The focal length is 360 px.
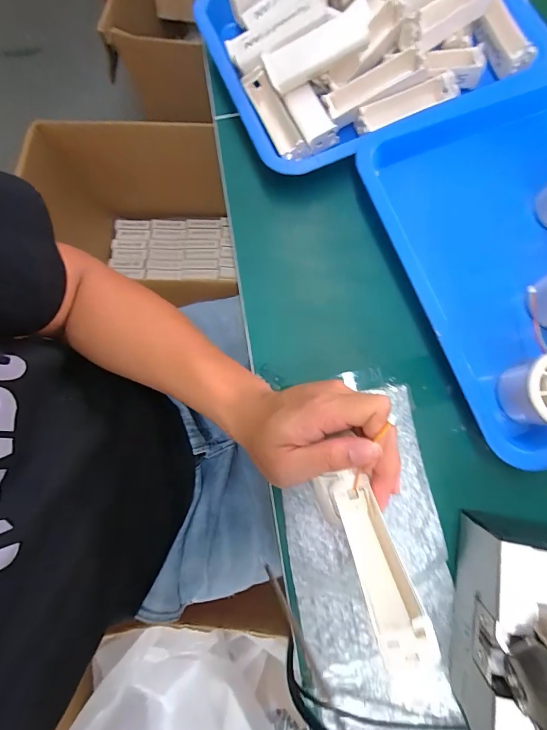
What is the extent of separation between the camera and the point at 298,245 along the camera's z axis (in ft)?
1.179

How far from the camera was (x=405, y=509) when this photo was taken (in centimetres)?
30.8

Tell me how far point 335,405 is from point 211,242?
0.925m

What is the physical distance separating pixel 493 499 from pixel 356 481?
0.143 metres

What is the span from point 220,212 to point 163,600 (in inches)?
36.47

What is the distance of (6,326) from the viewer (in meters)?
0.285

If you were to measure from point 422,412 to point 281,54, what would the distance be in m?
0.365

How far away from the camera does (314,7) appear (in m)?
0.312

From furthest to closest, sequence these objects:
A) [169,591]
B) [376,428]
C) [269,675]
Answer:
1. [269,675]
2. [169,591]
3. [376,428]

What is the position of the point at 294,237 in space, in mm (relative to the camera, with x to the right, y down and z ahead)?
(25, -134, 359)

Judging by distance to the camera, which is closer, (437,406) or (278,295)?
(437,406)

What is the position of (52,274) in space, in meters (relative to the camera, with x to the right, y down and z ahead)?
(-0.177, -0.078, 0.315)

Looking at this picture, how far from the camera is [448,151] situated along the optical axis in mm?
336

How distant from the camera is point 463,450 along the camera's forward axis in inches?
12.31

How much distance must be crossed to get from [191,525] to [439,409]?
31.4 cm

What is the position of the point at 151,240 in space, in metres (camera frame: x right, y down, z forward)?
(-0.346, -0.377, 1.083)

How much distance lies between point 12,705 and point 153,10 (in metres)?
1.404

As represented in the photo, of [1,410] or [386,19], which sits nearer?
[1,410]

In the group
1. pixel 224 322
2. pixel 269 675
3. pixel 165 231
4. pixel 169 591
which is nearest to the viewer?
pixel 169 591

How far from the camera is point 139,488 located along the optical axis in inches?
17.83

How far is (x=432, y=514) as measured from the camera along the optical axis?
0.299 m

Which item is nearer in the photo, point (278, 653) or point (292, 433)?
point (292, 433)

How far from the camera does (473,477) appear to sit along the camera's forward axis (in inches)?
12.17
